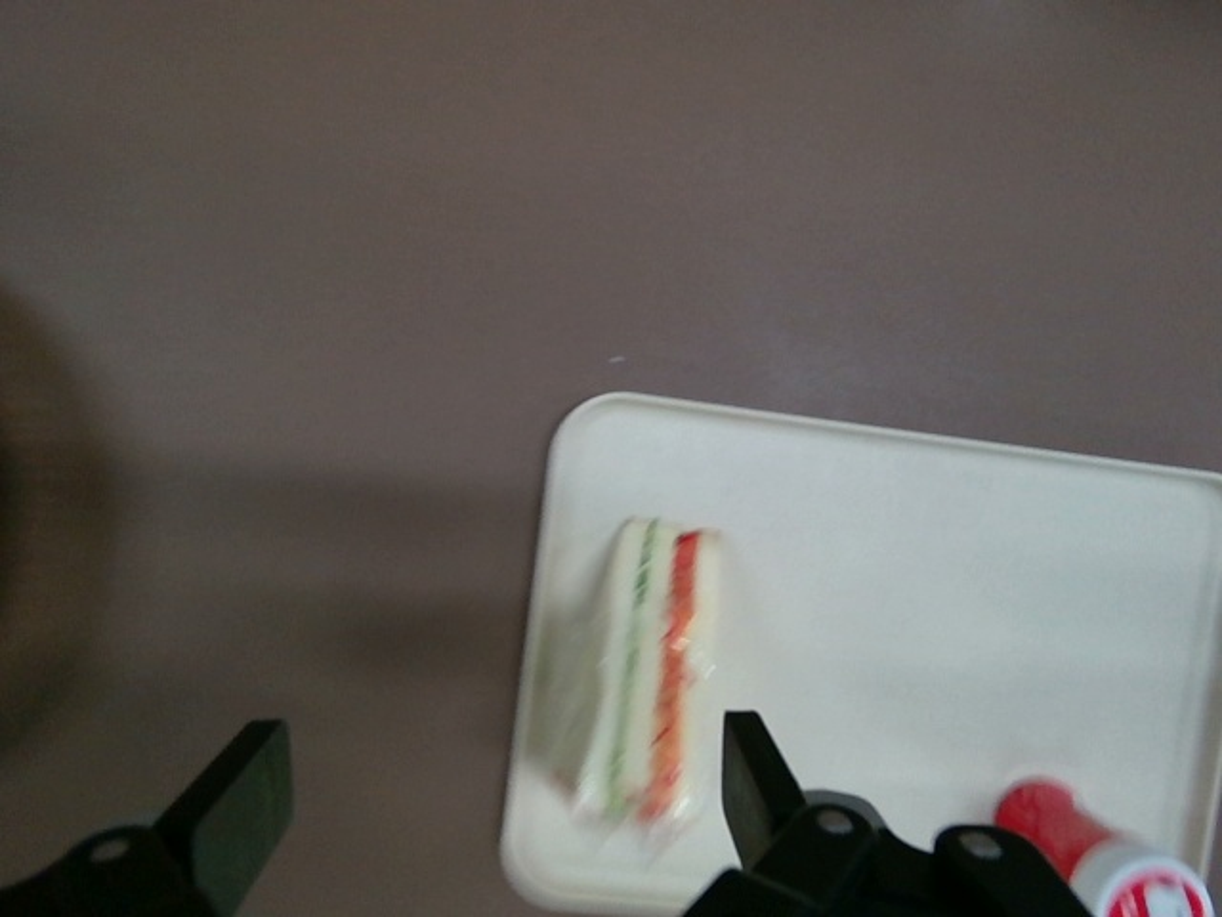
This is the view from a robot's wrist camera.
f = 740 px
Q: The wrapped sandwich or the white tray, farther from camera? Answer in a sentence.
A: Comparing how far the wrapped sandwich and the white tray are from the camera, the farther is the white tray.
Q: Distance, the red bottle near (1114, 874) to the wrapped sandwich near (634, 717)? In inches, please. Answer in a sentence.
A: The real-world distance between the red bottle near (1114, 874) and the wrapped sandwich near (634, 717) is approximately 8.7 inches.
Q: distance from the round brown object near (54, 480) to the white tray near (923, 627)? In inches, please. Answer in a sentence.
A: The white tray near (923, 627) lies at a distance from the round brown object near (54, 480) of about 17.8 inches.
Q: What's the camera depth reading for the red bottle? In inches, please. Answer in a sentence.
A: From where the picture was taken, the red bottle is about 12.6 inches away.
